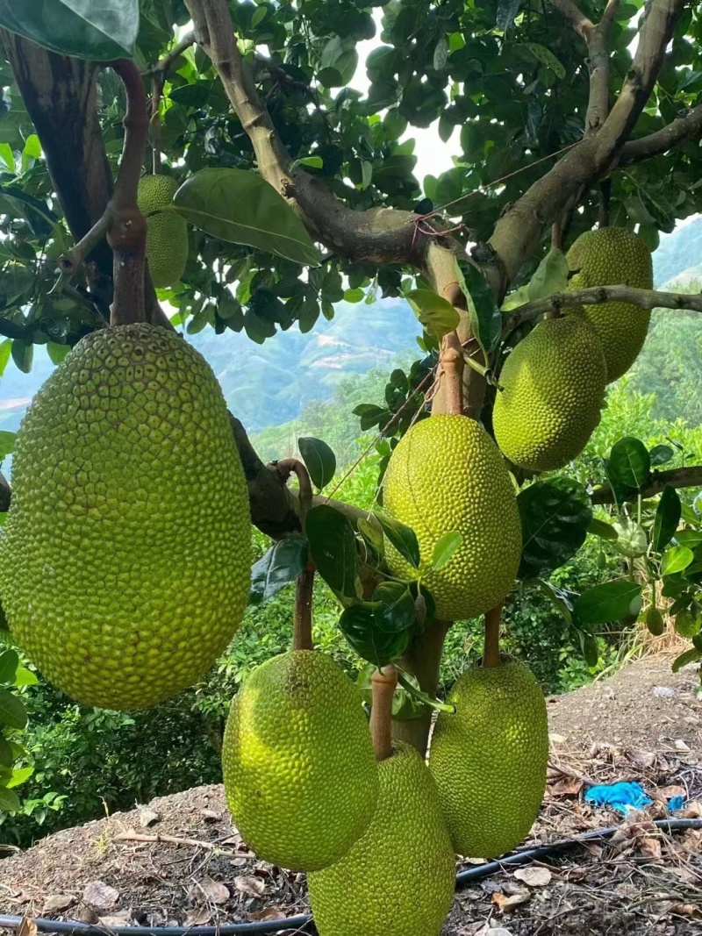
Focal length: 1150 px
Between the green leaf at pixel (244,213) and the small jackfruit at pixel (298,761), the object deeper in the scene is the small jackfruit.
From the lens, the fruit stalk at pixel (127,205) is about 1.22 m away.
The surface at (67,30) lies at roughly 0.98 m from the camera.
